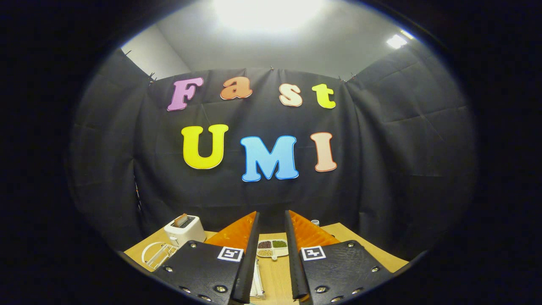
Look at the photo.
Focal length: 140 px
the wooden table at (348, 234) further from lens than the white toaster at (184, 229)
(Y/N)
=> Y
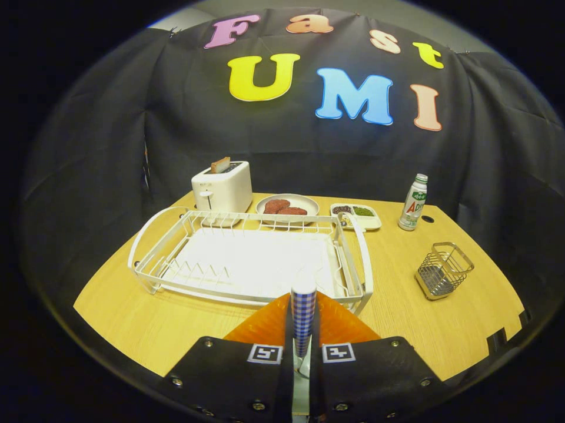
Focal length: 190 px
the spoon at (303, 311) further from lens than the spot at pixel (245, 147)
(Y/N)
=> N
